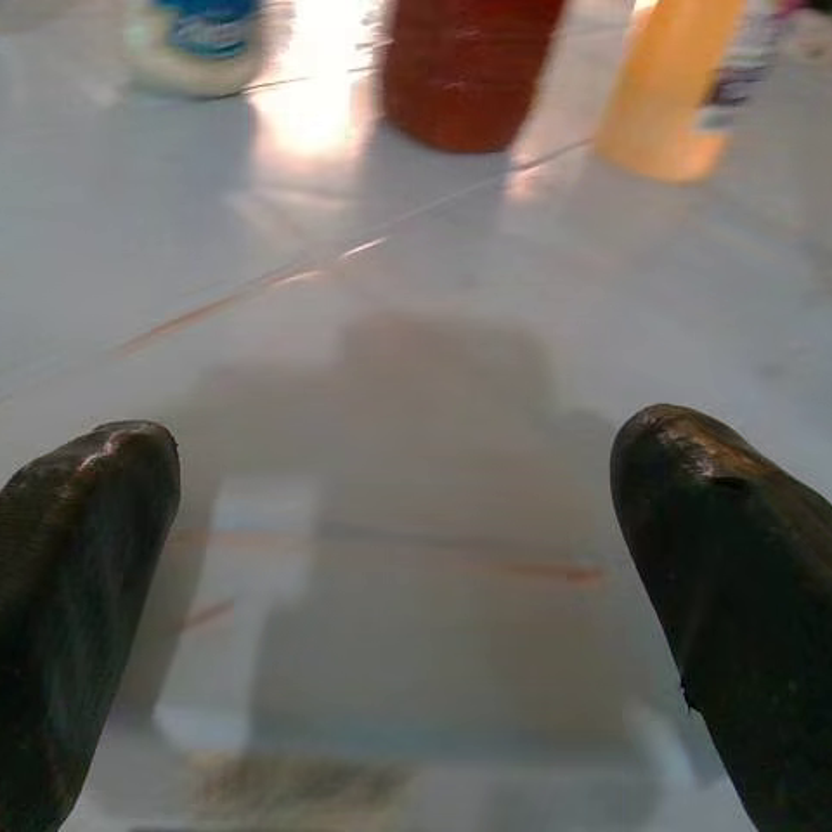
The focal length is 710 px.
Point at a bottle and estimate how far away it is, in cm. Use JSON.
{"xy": [467, 59], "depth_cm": 23.4}
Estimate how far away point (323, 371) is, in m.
0.154
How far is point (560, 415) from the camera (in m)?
0.154
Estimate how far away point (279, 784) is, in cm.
9.1
